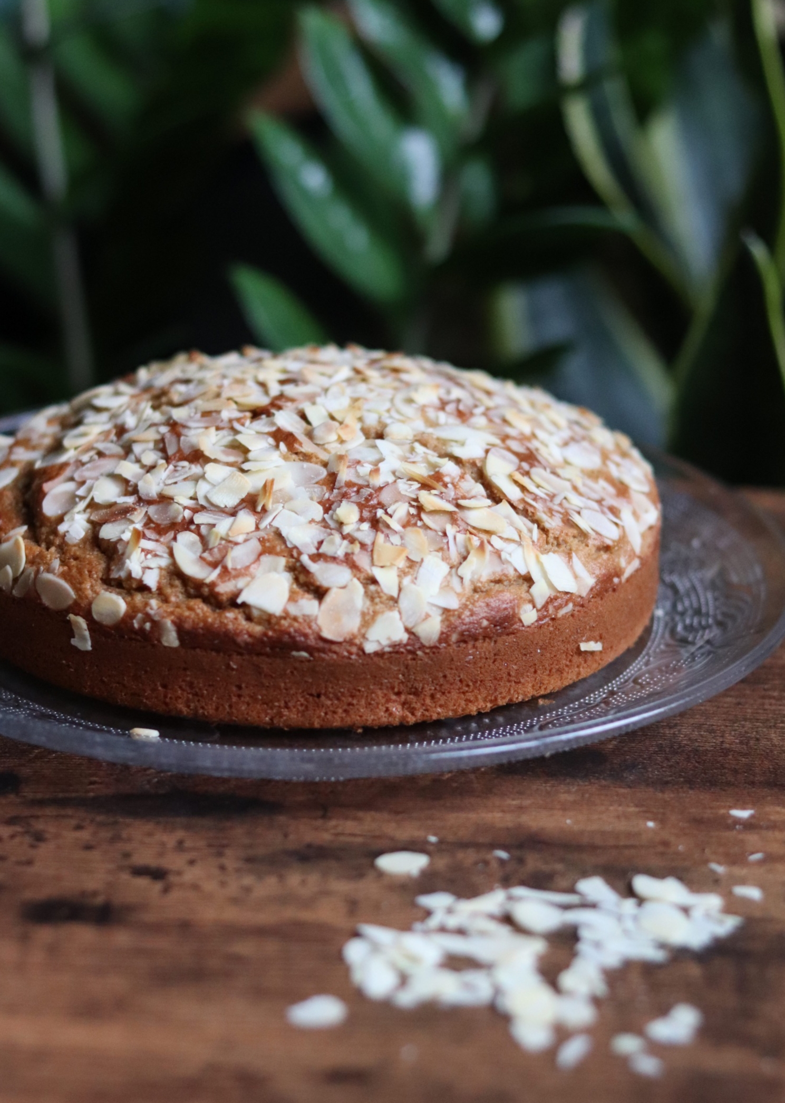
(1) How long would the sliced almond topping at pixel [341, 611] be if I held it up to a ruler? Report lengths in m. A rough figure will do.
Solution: About 0.02 meters.
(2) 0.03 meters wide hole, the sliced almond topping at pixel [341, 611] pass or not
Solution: Yes.
